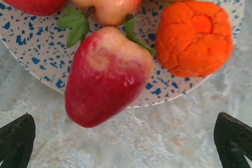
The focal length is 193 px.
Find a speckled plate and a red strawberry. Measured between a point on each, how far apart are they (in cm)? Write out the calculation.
Speckled plate: pixel (27, 40), depth ~ 16.5 cm
Red strawberry: pixel (108, 76), depth ~ 12.5 cm
Gap in the image plane ~ 7.8 cm
Depth gap = 16.5 - 12.5 = 4.0 cm
Distance = sqrt(gap in the image plane**2 + depth gap**2) = sqrt(7.8**2 + 4.0**2) = 8.8 cm
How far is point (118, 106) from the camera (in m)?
0.132
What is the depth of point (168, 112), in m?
0.180
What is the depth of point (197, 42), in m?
0.136
